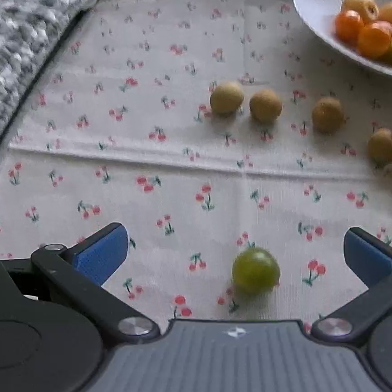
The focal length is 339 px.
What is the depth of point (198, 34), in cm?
34.7
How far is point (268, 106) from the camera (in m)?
0.266
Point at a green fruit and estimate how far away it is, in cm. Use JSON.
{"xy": [256, 269], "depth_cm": 18.5}
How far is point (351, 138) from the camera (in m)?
0.276
